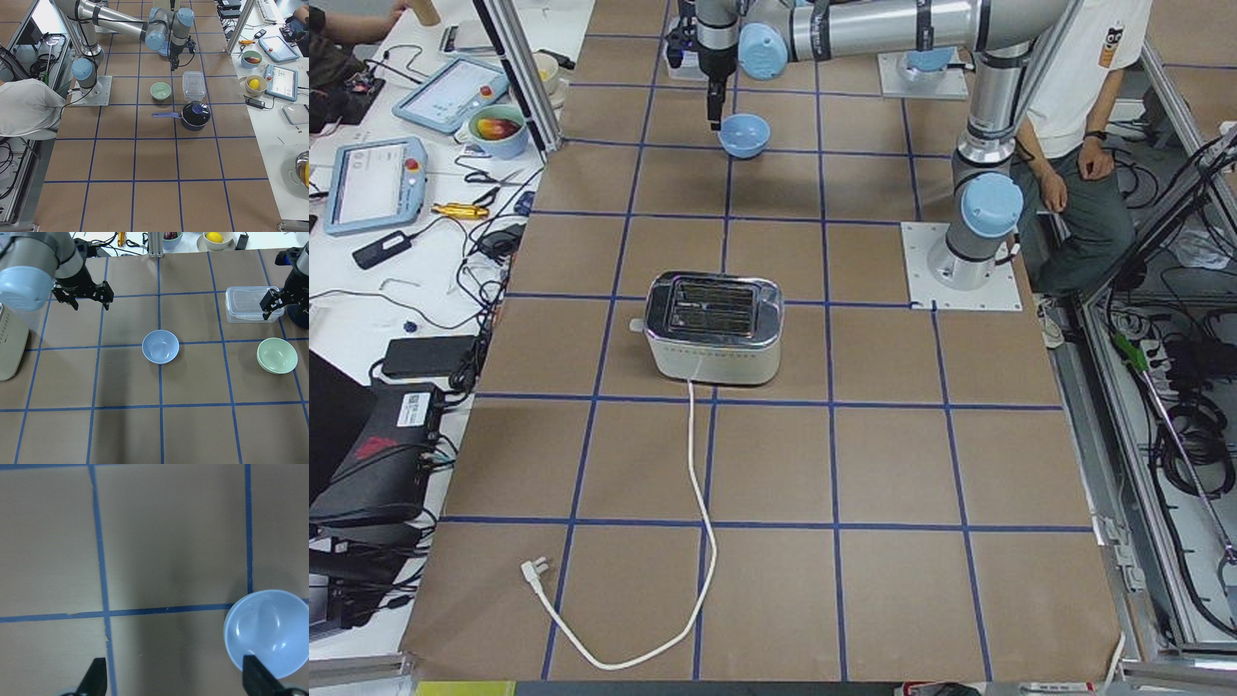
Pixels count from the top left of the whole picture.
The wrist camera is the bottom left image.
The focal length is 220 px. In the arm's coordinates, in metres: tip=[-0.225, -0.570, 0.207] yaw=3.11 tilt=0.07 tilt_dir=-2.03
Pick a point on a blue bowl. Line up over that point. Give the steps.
Blue bowl: pixel (268, 633)
Where the gripper would land: (160, 609)
Error right in the picture ~ 0.180 m
Error up in the picture ~ -0.042 m
Picture right, in the arm's axes = (cos(yaw), sin(yaw)) = (cos(3.11), sin(3.11)) = (-1.000, 0.032)
Picture up, in the arm's axes = (-sin(yaw), cos(yaw)) = (-0.032, -1.000)
Move = error right * picture right + error up * picture up = 0.180 * (-1.000, 0.032) + (-0.042) * (-0.032, -1.000) = (-0.179, 0.048) m
Goal = tip + move = (-0.225, -0.570) + (-0.179, 0.048) = (-0.404, -0.522) m
Distance to move = sqrt((-0.179)**2 + 0.048**2) = 0.185 m
Lined up before the move (within 0.02 m)? 0.185 >= 0.02, so no
